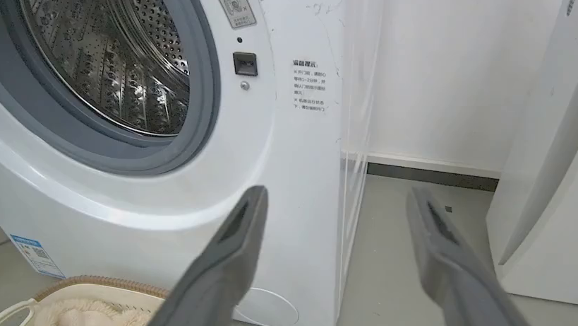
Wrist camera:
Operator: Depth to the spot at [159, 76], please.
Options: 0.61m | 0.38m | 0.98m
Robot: 0.61m
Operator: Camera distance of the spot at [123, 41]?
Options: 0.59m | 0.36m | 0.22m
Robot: 0.59m
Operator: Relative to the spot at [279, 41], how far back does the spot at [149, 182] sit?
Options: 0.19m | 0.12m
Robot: 0.19m
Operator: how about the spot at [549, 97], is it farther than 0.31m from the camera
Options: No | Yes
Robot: Yes
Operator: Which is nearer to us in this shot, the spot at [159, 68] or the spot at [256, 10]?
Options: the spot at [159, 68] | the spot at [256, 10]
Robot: the spot at [256, 10]
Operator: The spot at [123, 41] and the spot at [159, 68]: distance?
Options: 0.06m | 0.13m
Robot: 0.06m
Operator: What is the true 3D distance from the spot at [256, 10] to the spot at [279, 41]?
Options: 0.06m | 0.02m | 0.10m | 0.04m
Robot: 0.04m
